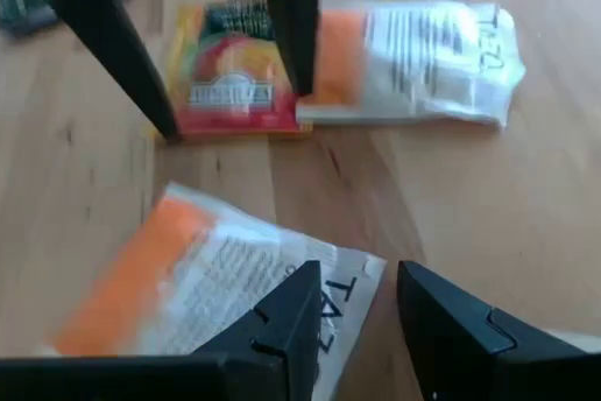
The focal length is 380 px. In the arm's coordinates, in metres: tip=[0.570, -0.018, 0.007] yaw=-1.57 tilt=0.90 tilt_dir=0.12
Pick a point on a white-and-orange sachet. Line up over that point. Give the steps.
White-and-orange sachet: at (212, 286)
Where the gripper would land: (365, 275)
Error right in the picture ≈ -0.045 m
Error up in the picture ≈ -0.002 m
Picture right, in the arm's axes = (cos(yaw), sin(yaw)) = (cos(-1.57), sin(-1.57)) = (0.001, -1.000)
Picture up, in the arm's axes = (-sin(yaw), cos(yaw)) = (1.000, 0.001)
Move = error right · picture right + error up · picture up = -0.045 · (0.001, -1.000) + (-0.002) · (1.000, 0.001) = (-0.002, 0.045) m
Goal = tip + move = (0.570, -0.018) + (-0.002, 0.045) = (0.568, 0.027) m
Length of the move = √((-0.002)² + 0.045²) = 0.045 m
Already lined up (within 0.02 m)? 0.045 ≥ 0.02, so no
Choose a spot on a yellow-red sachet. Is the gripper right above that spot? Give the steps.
Yellow-red sachet: at (232, 72)
Where the gripper would land: (365, 275)
Error right in the picture ≈ -0.049 m
Error up in the picture ≈ 0.084 m
Picture right, in the arm's axes = (cos(yaw), sin(yaw)) = (cos(-1.57), sin(-1.57)) = (0.001, -1.000)
Picture up, in the arm's axes = (-sin(yaw), cos(yaw)) = (1.000, 0.001)
Move = error right · picture right + error up · picture up = -0.049 · (0.001, -1.000) + 0.084 · (1.000, 0.001) = (0.084, 0.049) m
Goal = tip + move = (0.570, -0.018) + (0.084, 0.049) = (0.654, 0.031) m
Length of the move = √(0.084² + 0.049²) = 0.097 m
Lined up (within 0.02 m)? 0.097 ≥ 0.02, so no
